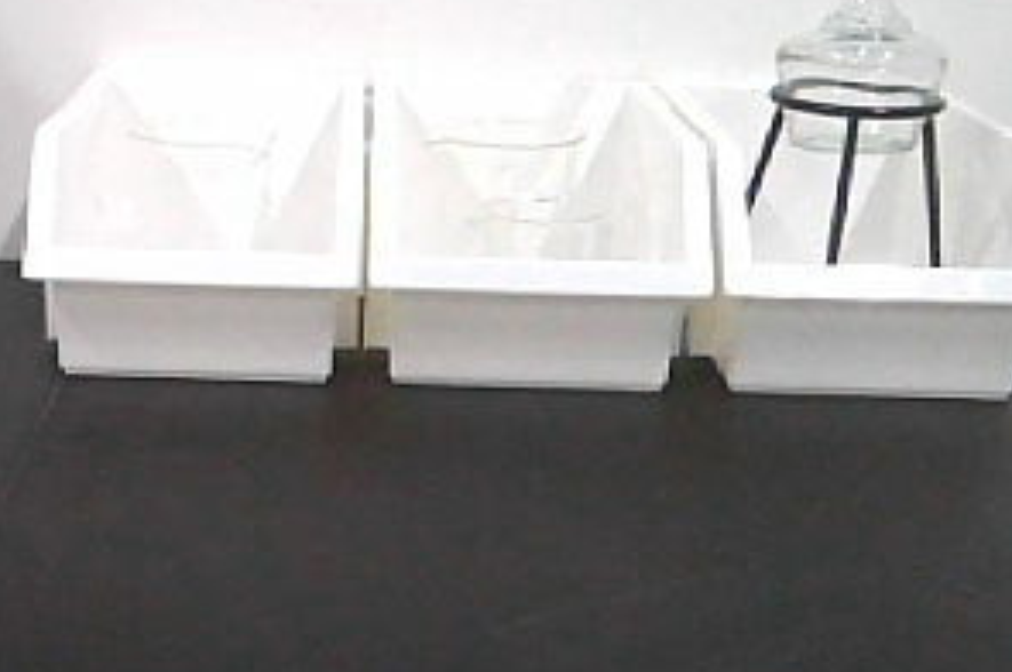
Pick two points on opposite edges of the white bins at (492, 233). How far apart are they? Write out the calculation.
True size ≈ 15.0 cm
Opposite edges: (372, 233), (711, 233)
Apparent size = 711 - 372 = 339 px
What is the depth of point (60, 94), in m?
0.946
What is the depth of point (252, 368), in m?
0.786
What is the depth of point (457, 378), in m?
0.784
